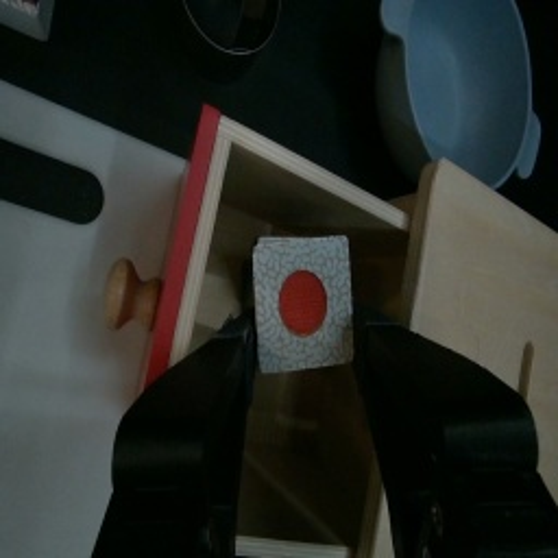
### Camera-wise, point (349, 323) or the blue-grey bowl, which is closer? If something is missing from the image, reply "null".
Point (349, 323)

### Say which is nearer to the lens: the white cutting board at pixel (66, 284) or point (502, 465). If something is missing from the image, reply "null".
Point (502, 465)

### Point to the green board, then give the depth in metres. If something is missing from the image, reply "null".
null

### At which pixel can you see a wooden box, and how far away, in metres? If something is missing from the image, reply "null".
(467, 262), 0.14 metres

